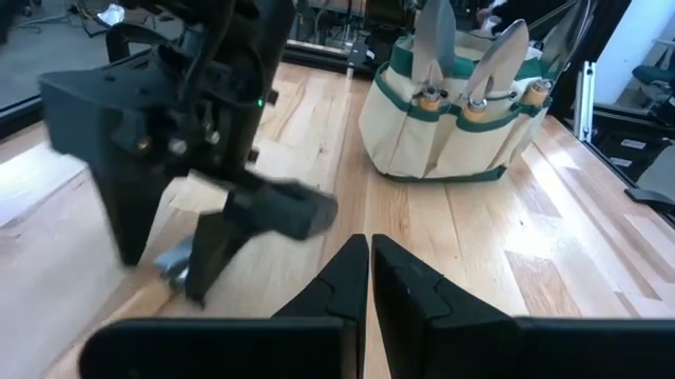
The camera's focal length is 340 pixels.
(1) If someone looks at a mirrored copy of this photo, which side, right or left, should they search for the outer handle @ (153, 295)?
Solution: Right
(2) If the picture were rotated 90 degrees clockwise, would the silver blade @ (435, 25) appear below or above the outer handle?
Solution: Below
(3) If someone viewed this photo upside down, would the outer handle look higher than the silver blade to them?
Solution: Yes
